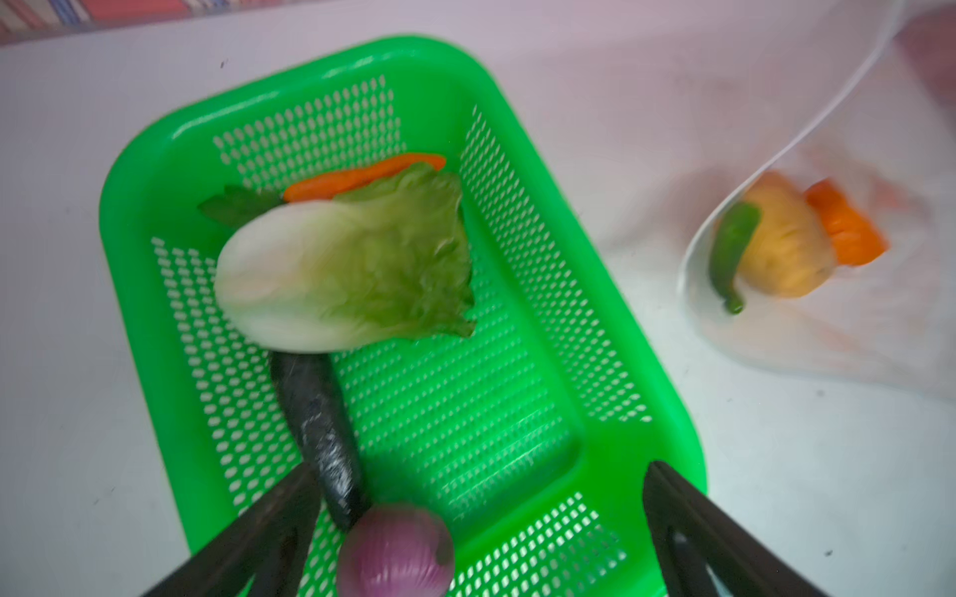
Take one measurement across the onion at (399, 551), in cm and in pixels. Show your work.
Real size ≈ 7.3 cm
Edges: (339, 551), (453, 551)
Apparent size = 453 − 339 = 114 px
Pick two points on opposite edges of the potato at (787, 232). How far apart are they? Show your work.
Real size ≈ 7.4 cm
Edges: (738, 268), (815, 213)
Apparent size = √((815 − 738)² + (268 − 213)²) = 95 px
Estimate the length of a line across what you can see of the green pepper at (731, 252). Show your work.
Real size ≈ 8.6 cm
Edges: (723, 298), (742, 201)
Apparent size = √((742 − 723)² + (298 − 201)²) = 99 px
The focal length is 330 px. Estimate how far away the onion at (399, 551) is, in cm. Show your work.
Depth = focal length × real size / apparent size = 330 × 7.3 / 114 = 21.1 cm
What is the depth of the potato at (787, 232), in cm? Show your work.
Depth = focal length × real size / apparent size = 330 × 7.4 / 95 = 25.7 cm
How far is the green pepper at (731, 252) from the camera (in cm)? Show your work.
Depth = focal length × real size / apparent size = 330 × 8.6 / 99 = 28.7 cm
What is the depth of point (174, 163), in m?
0.227
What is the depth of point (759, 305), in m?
0.333
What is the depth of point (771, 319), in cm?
33.0
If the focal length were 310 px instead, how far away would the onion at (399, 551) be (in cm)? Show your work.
Depth = focal length × real size / apparent size = 310 × 7.3 / 114 = 19.9 cm
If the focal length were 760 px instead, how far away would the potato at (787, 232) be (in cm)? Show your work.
Depth = focal length × real size / apparent size = 760 × 7.4 / 95 = 59.2 cm
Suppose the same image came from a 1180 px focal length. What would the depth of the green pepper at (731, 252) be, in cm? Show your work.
Depth = focal length × real size / apparent size = 1180 × 8.6 / 99 = 102.5 cm
